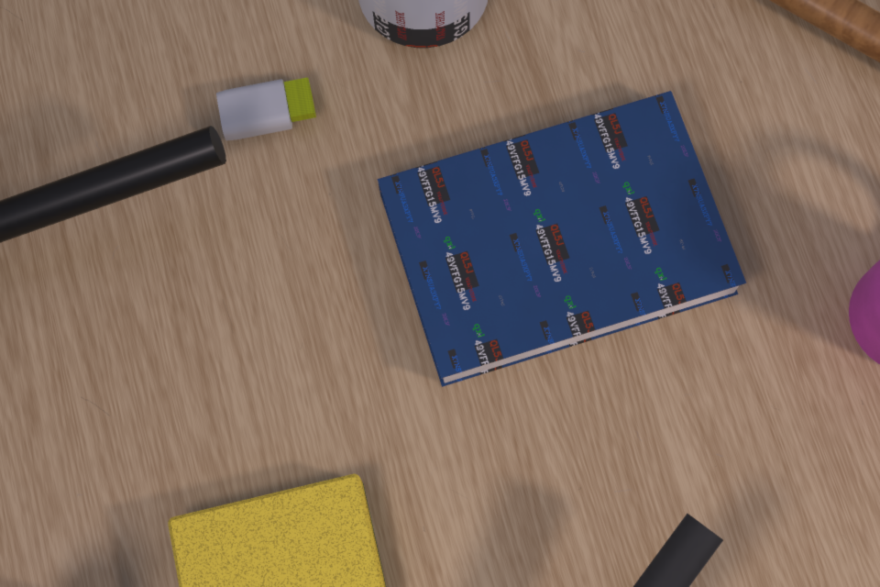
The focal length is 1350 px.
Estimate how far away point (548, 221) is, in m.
0.763
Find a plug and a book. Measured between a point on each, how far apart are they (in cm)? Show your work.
Plug: at (264, 107), depth ~ 79.3 cm
Book: at (559, 238), depth ~ 76.1 cm
Offset in the image plane ~ 18.7 cm
Depth offset = 79.3 - 76.1 = 3.2 cm
Straight-line distance = sqrt(offset in the image plane**2 + depth offset**2) = sqrt(18.7**2 + 3.2**2) = 19.0 cm
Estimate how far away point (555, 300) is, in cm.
75.1
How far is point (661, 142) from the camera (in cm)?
77.5
